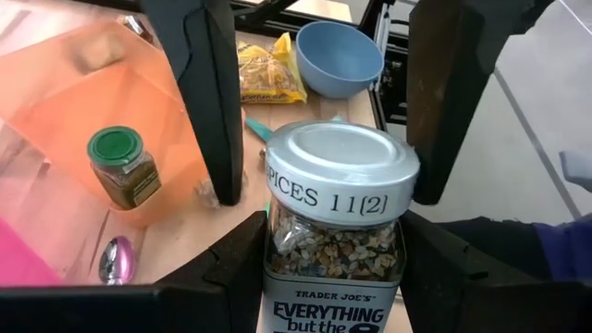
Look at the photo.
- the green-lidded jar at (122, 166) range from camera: 26 cm.
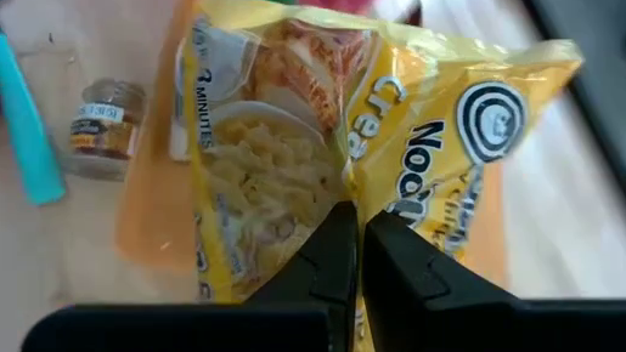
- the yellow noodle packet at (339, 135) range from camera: 10 cm.
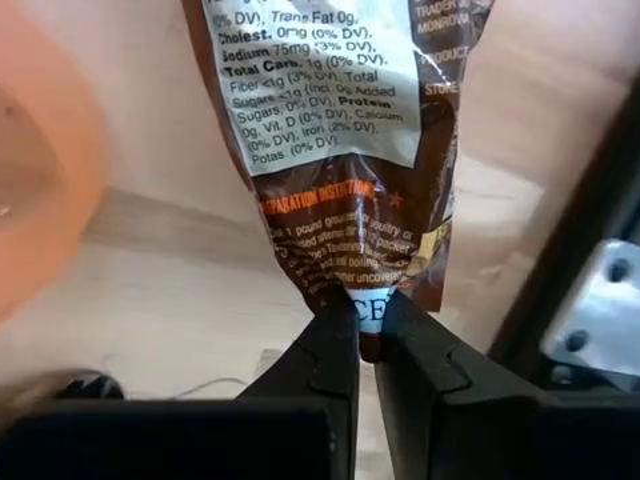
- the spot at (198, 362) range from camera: 15 cm.
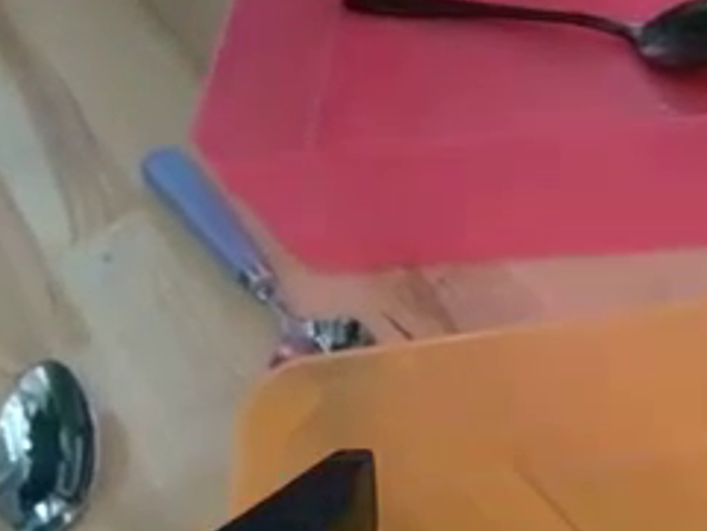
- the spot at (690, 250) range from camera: 32 cm.
